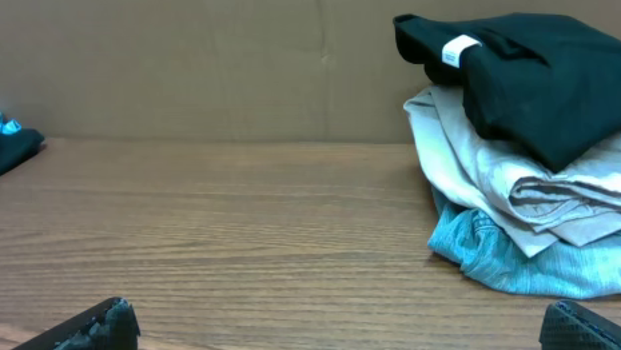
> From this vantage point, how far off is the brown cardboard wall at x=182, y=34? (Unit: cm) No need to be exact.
60 cm.
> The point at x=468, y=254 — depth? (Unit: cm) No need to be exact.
36 cm.
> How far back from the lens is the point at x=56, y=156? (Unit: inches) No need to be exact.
26 in.
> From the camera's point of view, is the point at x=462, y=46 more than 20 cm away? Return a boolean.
True
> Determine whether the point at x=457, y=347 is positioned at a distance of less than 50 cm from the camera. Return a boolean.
True
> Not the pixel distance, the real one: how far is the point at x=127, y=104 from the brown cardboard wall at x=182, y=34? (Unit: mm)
159 mm.
